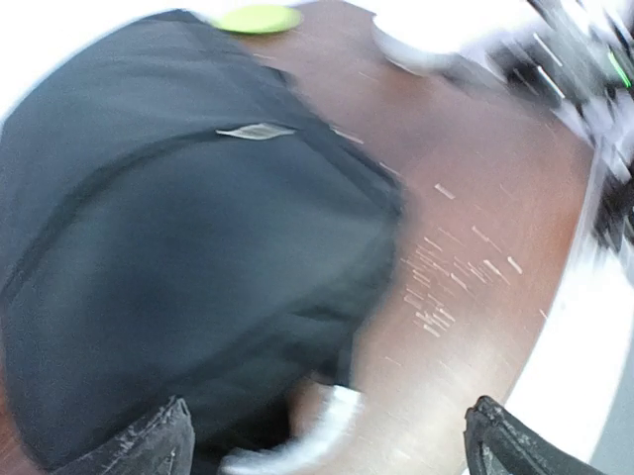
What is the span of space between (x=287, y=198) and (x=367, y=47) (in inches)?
19.61

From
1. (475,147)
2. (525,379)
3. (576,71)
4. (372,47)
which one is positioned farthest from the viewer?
(372,47)

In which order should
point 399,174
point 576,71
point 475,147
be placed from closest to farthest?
point 576,71
point 399,174
point 475,147

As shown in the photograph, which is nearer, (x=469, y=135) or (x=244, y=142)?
(x=244, y=142)

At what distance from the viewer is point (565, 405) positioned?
25.9 cm

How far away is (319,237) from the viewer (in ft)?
0.584

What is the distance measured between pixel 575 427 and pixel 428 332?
205 mm

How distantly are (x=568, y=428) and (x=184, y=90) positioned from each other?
1.505 feet

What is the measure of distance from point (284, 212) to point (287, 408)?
0.165 m

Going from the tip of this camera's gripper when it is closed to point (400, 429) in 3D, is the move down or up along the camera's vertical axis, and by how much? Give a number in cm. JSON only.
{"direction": "down", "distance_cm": 10.0}

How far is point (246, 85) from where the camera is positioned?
0.696ft

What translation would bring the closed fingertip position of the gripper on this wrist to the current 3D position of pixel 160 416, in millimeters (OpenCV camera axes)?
(-47, -6, -16)

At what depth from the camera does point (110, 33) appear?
0.823ft

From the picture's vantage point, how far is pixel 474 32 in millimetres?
559

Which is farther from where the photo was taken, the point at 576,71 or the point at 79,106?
the point at 79,106

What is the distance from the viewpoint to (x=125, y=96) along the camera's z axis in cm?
19.2

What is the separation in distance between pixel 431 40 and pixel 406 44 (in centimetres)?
7.0

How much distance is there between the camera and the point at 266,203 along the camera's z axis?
173 millimetres

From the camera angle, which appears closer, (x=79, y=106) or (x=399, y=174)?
(x=79, y=106)

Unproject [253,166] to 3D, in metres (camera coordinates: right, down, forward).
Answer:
(-0.040, -0.044, 0.177)

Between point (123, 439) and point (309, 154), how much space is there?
0.166 m

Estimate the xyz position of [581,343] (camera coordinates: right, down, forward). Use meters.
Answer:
(0.295, 0.111, 0.294)

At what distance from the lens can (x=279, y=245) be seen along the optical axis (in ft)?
0.560

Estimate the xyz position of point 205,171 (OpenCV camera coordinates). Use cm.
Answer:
(-6.5, -4.1, 16.9)

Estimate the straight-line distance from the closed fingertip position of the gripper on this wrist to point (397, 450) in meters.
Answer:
0.193

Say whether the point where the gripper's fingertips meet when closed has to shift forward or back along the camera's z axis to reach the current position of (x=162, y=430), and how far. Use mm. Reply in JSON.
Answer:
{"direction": "back", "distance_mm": 19}

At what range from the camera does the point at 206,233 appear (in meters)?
0.162
